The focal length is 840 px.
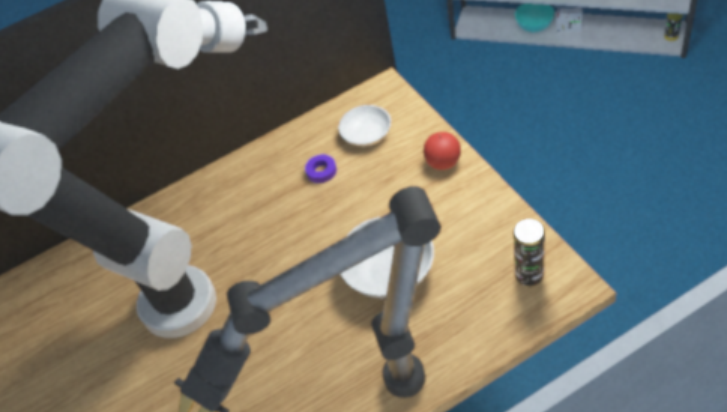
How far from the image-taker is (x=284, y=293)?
116.9 centimetres

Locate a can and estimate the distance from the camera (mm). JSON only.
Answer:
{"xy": [529, 251], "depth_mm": 1397}

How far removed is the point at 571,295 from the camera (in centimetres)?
145.7

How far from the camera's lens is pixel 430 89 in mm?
2827

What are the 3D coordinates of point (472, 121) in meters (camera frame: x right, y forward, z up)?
(0.352, 2.705, 0.273)

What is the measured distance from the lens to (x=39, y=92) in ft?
3.848

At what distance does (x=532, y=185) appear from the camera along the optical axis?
2.498 metres

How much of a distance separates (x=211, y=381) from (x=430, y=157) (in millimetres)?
652

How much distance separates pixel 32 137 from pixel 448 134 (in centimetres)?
81.6

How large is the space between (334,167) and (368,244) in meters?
0.630

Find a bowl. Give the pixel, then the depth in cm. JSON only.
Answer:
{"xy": [365, 125], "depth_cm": 179.9}

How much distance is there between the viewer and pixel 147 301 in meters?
1.561

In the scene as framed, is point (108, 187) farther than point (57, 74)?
Yes

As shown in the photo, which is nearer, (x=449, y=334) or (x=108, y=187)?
(x=449, y=334)

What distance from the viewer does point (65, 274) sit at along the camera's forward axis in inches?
66.20

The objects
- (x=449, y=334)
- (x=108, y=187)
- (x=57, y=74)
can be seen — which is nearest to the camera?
(x=57, y=74)

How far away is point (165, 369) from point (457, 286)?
0.546m

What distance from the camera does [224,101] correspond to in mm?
1723

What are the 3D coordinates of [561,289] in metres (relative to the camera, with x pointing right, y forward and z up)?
(0.352, 1.469, -0.148)
